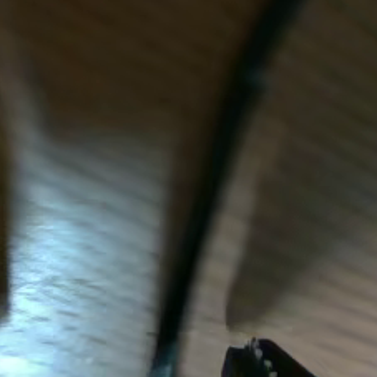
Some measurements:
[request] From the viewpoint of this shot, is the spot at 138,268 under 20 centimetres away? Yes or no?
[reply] Yes
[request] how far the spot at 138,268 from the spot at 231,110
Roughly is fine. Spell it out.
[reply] Three centimetres
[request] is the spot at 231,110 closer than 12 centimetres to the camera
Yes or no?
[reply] Yes
